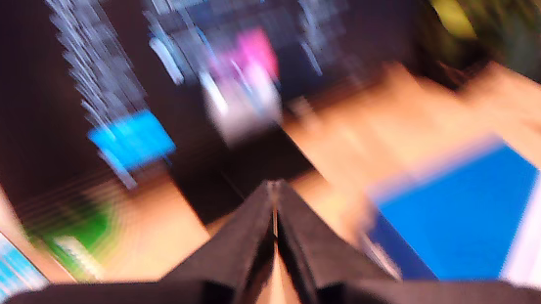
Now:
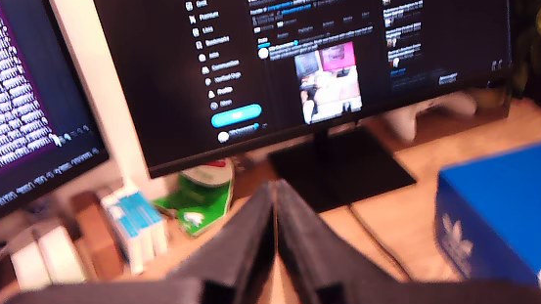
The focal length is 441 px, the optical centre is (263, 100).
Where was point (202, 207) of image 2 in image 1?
hidden
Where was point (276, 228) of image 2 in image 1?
on the gripper
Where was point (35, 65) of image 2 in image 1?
out of view
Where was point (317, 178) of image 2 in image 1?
hidden
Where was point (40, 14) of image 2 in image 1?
out of view
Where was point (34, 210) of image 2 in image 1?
out of view
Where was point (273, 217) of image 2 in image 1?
on the gripper
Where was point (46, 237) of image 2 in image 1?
out of view
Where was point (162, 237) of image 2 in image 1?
out of view
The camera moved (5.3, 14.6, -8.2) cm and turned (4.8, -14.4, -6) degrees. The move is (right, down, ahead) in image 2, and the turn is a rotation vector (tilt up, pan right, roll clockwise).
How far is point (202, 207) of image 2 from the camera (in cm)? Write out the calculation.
Same point in image 1: hidden, so can't triangulate
Estimated depth ≈ 65.9 cm
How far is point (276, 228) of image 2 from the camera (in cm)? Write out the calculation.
Same point in image 1: it moves with the camera, so can't triangulate
Estimated depth ≈ 11.4 cm
